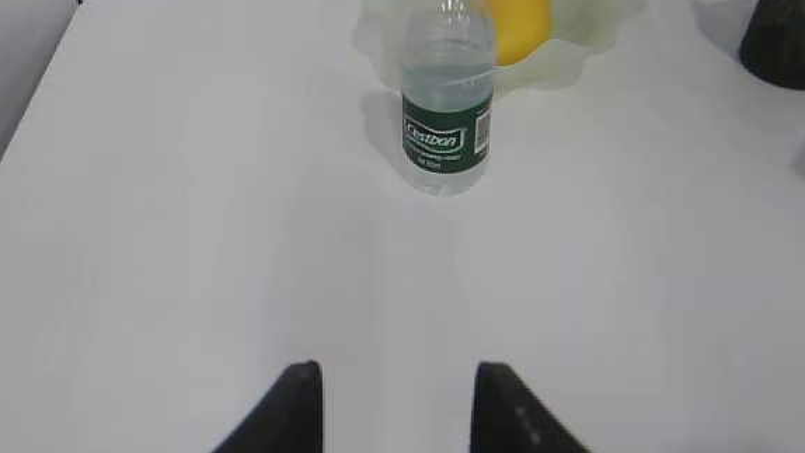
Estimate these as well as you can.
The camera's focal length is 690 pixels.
Figure out whether the bottle at (446, 56) lies left or right of the hand.
(A) right
(B) left
(A) right
How far in front of the end effector tip, along its axis, is the bottle at (446, 56)?
(A) 0.07 metres
(B) 0.31 metres
(C) 0.14 metres
(D) 0.65 metres
(B) 0.31 metres
What up/down adjustment of the end effector, in its own frame, centers it on the bottle at (446, 56)?
(A) 0.02 metres up
(B) 0.02 metres down
(A) 0.02 metres up
